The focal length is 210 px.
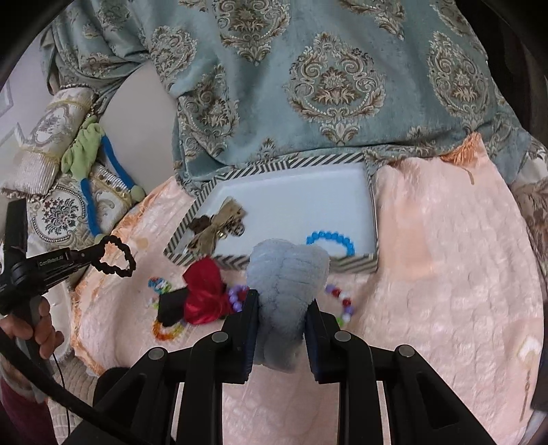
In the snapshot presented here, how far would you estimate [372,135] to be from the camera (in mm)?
355

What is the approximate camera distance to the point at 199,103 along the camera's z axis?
42.6 cm

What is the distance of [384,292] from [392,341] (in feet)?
0.171

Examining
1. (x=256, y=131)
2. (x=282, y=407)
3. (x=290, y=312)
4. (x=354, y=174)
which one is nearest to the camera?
(x=290, y=312)

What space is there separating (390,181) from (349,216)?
97 mm

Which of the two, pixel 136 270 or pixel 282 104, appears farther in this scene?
pixel 282 104

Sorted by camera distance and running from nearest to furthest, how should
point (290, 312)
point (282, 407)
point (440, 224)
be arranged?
1. point (290, 312)
2. point (282, 407)
3. point (440, 224)

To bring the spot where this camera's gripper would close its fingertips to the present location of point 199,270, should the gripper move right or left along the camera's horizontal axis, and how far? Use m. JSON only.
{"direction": "left", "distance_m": 0.090}

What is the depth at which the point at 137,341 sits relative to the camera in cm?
25.3

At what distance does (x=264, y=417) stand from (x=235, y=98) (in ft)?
1.821

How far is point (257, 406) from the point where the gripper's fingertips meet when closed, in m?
0.127

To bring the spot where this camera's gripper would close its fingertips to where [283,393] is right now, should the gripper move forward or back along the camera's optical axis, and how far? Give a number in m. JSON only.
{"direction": "forward", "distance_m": 0.034}

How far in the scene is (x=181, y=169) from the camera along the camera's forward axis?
53.5 centimetres

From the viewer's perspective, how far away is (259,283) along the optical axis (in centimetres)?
11.3

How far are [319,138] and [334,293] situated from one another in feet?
1.068

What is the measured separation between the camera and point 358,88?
31.5 centimetres

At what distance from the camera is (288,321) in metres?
0.100

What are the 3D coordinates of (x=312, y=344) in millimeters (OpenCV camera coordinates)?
(15, 42, 80)

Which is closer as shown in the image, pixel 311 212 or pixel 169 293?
pixel 169 293

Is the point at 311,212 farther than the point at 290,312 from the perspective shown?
Yes

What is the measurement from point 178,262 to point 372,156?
41.0 cm

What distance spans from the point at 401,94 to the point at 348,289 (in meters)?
0.380

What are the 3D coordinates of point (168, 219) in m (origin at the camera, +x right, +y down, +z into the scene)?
(-0.271, -0.060, 0.484)

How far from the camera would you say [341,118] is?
366 mm

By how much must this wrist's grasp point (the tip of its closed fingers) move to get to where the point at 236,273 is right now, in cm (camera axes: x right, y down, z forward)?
(-5.8, 0.6, 16.5)

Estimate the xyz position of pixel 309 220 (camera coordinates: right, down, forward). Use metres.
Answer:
(0.051, -0.034, 0.314)

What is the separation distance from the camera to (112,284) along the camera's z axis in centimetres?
38.2
